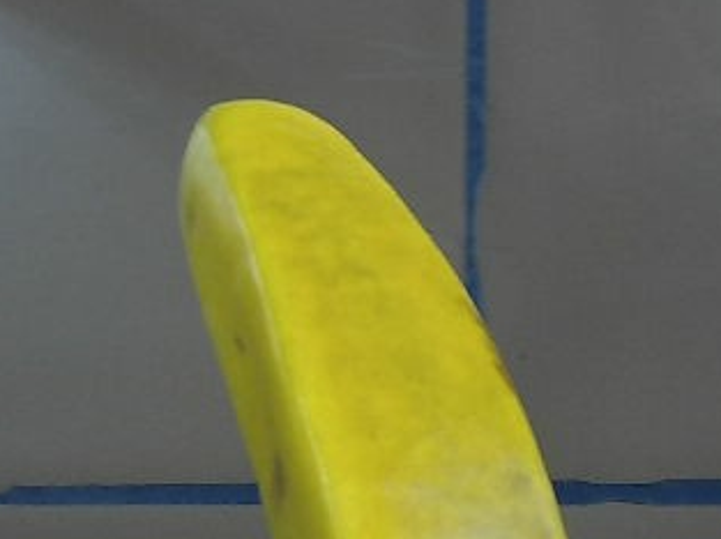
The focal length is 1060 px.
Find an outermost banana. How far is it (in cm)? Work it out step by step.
Pixel: (406, 496)
Edges: (264, 503), (533, 439)
Size in pixels = √((533 - 264)² + (503 - 439)²) = 277 px
Real size ≈ 3.6 cm
Depth = focal length × real size / size in pixels = 1060 × 3.6 / 277 = 13.8 cm
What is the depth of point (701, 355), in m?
0.424
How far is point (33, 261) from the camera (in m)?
0.595
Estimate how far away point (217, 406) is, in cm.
51.7
